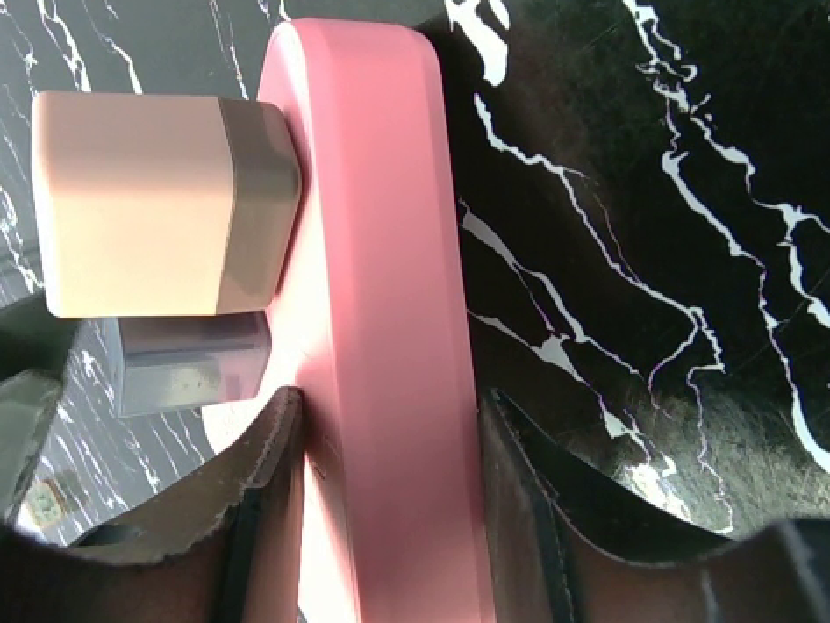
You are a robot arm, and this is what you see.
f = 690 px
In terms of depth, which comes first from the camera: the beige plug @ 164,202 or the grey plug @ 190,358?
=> It's the beige plug.
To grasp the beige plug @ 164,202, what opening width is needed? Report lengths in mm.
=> 44 millimeters or so.
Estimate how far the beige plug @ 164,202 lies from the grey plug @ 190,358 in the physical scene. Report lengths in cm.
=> It's about 4.7 centimeters.
